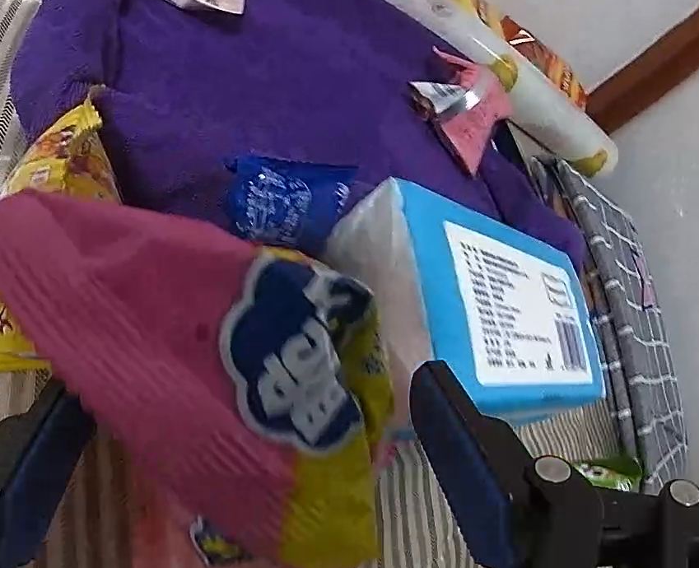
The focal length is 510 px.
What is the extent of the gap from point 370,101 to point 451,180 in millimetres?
76

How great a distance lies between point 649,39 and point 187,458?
0.843 m

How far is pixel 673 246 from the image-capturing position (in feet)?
2.084

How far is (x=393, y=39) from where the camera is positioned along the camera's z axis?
0.344 m

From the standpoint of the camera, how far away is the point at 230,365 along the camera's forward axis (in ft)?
0.251

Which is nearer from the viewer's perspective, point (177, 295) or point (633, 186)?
point (177, 295)

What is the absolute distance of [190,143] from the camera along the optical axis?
14.8 cm

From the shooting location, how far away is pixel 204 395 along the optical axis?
0.241 feet

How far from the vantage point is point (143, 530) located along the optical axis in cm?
11.8

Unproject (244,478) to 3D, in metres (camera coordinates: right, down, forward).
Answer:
(-0.016, 0.032, 0.077)

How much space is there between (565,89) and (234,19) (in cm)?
51.0

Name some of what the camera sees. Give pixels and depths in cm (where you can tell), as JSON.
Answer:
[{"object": "purple towel", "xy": [263, 58], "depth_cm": 25.1}, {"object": "puffy pink-and-yellow snack bag", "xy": [198, 363], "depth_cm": 7.4}, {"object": "yellow bag", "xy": [49, 181]}, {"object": "blue packet", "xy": [280, 198], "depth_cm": 16.4}]

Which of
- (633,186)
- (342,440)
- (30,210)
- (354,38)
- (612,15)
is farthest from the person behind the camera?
(633,186)

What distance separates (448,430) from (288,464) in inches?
1.26

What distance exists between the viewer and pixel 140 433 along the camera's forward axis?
6.8 cm

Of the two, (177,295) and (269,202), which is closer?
(177,295)

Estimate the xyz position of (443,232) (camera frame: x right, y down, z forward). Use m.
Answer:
(0.035, -0.018, 0.186)

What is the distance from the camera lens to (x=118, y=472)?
0.129m
